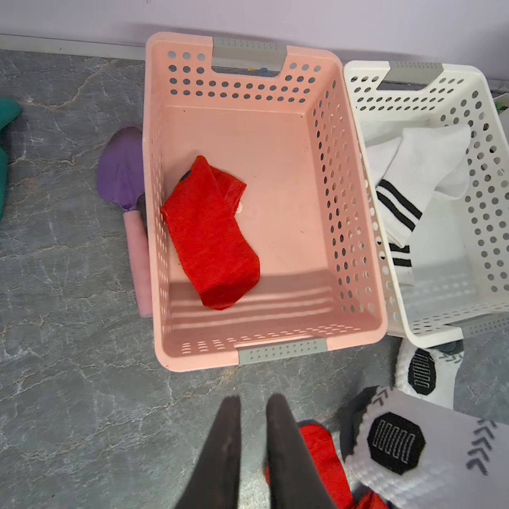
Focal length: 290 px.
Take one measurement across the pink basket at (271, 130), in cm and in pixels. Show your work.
Actual span ≈ 29.8 cm
Edge pixels: (236, 40), (274, 358)
Span in pixels = √((274 − 236)² + (358 − 40)²) = 320 px
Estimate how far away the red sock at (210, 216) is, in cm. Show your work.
Actual span ≈ 14.2 cm
Edge pixels: (191, 168), (241, 296)
Span in pixels = √((241 − 191)² + (296 − 168)²) = 137 px
Distance from the camera = focal length × actual span / span in pixels = 290 × 14.2 / 137 = 30.1 cm
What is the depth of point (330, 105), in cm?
34.0
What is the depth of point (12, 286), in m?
0.284
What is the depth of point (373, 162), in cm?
37.2
